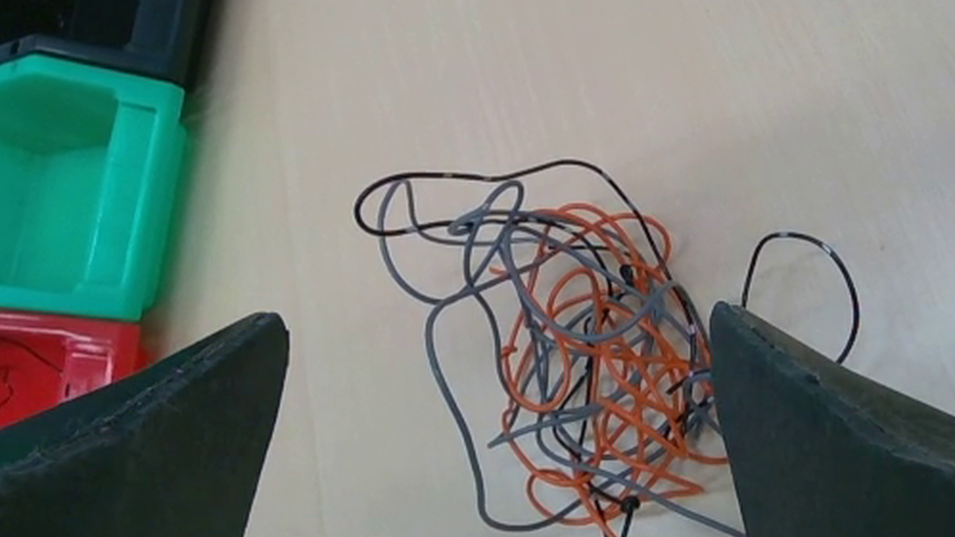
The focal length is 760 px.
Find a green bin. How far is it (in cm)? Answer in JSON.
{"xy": [43, 173], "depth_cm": 47.2}
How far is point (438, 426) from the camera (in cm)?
28.8
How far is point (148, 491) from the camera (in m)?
0.095
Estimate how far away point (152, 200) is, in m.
0.366
